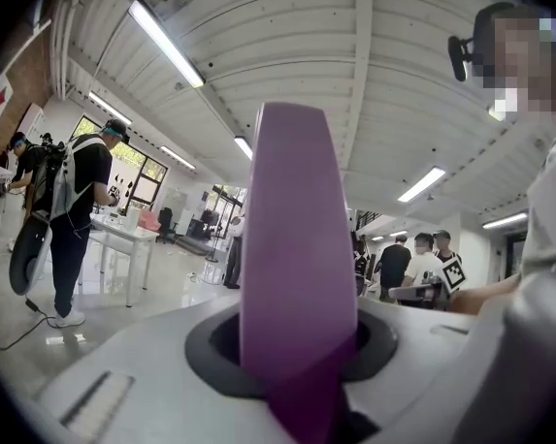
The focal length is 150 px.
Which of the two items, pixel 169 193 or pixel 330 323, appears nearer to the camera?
pixel 330 323

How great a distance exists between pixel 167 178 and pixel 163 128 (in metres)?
2.10

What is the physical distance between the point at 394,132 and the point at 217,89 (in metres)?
2.55

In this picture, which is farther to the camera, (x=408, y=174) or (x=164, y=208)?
(x=164, y=208)

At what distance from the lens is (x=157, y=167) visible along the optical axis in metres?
3.99

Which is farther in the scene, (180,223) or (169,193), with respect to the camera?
(180,223)

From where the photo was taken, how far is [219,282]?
9.305 feet

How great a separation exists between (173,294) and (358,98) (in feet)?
10.91

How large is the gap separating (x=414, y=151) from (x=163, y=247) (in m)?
6.02

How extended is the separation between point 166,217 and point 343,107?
551.9 centimetres

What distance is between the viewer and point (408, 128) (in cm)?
127.7

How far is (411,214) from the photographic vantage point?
3260 mm

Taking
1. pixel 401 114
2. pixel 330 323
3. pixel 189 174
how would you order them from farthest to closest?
pixel 189 174 → pixel 401 114 → pixel 330 323

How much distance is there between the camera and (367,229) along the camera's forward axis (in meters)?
5.18

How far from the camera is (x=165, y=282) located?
193.7 centimetres

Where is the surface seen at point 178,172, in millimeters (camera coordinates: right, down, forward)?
(-3515, -1732, 4454)

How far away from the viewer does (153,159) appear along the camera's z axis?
150.80 inches

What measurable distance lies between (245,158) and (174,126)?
1867 mm

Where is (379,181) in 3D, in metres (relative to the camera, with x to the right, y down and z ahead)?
(2.202, -0.873, 2.706)

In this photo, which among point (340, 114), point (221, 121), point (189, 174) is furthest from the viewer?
point (189, 174)

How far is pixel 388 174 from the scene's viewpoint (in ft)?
7.62

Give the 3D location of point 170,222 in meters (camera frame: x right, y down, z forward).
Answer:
(-3.690, 0.029, 4.419)

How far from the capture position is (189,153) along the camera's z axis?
11.354 ft
